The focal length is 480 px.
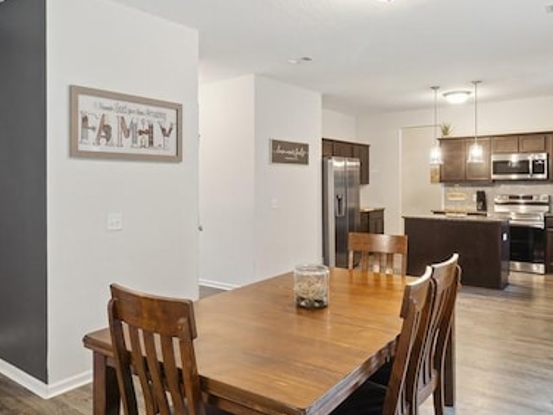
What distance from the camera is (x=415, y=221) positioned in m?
6.27

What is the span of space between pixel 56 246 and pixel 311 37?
2718 mm

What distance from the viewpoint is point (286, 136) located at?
6.07m

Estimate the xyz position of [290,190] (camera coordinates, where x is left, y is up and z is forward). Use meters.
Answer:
(-0.16, 0.21, 6.18)

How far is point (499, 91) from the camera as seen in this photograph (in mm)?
6933

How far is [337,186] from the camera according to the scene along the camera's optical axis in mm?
7067

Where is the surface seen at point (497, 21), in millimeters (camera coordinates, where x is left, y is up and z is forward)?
(-1699, 1434, 3955)

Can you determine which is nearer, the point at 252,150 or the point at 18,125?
the point at 18,125

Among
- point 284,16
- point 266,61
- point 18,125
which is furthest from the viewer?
point 266,61

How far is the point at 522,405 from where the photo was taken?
285 centimetres

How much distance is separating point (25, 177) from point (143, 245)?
3.01 feet

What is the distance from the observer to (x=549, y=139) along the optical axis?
720cm

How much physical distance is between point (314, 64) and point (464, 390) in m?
3.45

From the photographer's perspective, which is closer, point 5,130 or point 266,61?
point 5,130

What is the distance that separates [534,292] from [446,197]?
2.76 meters

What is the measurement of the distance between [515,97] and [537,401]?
223 inches

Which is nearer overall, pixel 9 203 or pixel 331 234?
pixel 9 203

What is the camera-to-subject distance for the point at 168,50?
3702 mm

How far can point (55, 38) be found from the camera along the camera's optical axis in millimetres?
2917

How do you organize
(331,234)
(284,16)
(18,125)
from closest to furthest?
(18,125)
(284,16)
(331,234)

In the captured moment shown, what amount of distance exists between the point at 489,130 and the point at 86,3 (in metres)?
6.57

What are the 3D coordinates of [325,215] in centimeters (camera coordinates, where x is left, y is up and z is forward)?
(-68, -12, 694)

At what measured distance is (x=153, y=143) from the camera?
3517 mm
